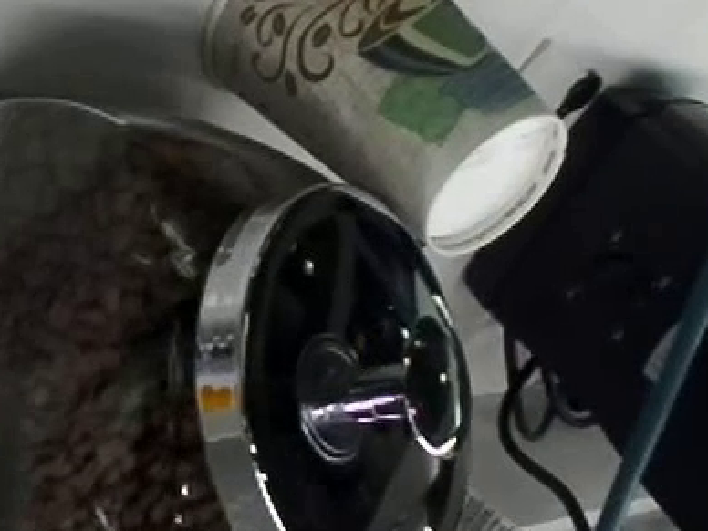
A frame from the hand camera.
[request] If you measured straight from the point at (676, 0) to the point at (283, 41) with a ruler, what would you get? Use cm. Leave out the unit.
[reply] 28.9
[request] in the picture how much farther away the point at (679, 134) is than the point at (382, 73)
Use cm. Leave out the unit.
[reply] 24.4
[request] Where along the depth axis is the point at (612, 491), counting from the camera? Use cm. Leave out the unit.
[reply] 52.0
[request] In terms of distance from the camera, does the point at (316, 333) exceed the point at (283, 41)? True or false?
[reply] False.
[request] Distance of the point at (676, 0) from camera < 100 centimetres? True or false?
[reply] True.
[request] How far does the point at (612, 491) sit from the point at (679, 134)? Use cm. Leave out the unit.
[reply] 23.6
[request] Please tell me the depth of the point at (86, 303) as seen from the camera. Use cm. Leave out the unit.
[reply] 38.1
